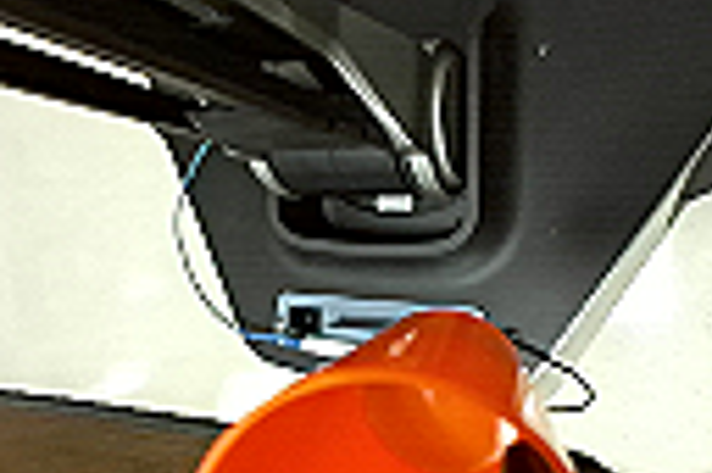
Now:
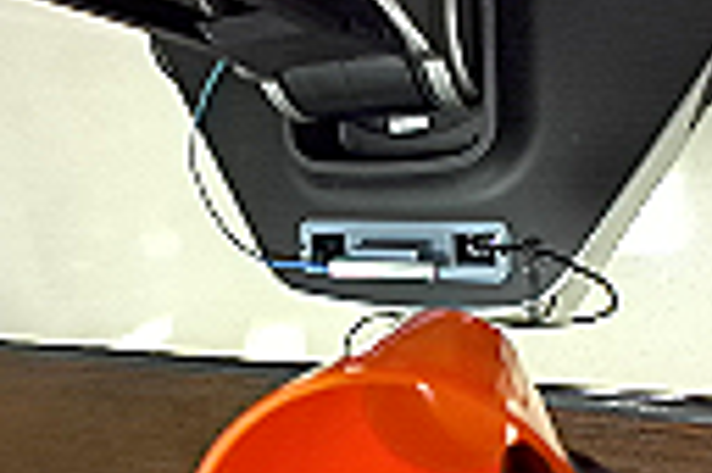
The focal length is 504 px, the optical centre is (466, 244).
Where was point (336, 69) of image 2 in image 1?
[324, 155]
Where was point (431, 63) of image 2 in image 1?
[414, 158]
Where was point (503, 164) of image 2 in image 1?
[483, 252]
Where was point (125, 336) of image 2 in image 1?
[91, 387]
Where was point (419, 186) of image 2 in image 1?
[400, 267]
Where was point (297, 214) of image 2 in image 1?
[276, 286]
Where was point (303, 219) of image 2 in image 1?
[281, 292]
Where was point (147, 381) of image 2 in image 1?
[108, 437]
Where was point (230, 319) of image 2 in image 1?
[203, 377]
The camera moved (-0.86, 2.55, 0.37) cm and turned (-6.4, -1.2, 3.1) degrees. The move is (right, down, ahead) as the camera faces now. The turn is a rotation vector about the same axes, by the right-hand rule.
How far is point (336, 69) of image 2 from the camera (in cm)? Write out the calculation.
Match in image 1: (324, 155)
Lens distortion: small
Without the rotation = (324, 155) rotated by (6.4, 1.2, -3.1) degrees = (326, 104)
Parallax in y = 104 - 69 = 35 px
Pixels from centre = 104 - 244 = -140 px
Depth = (focal length * move down - pixels from centre * move ahead) / parallax = (504 * 2.55 - (-140) * 0.37) / 35 = (1285.2 - (-51.8)) / 35 = 1337 / 35 = 38.2 cm
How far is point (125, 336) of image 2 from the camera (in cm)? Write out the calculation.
Match in image 1: (91, 387)
Lens distortion: small
Without the rotation = (91, 387) rotated by (6.4, 1.2, -3.1) degrees = (123, 345)
Parallax in y = 345 - 336 = 9 px, too small to triangulate
Depth by eye ≈ 126.3 cm
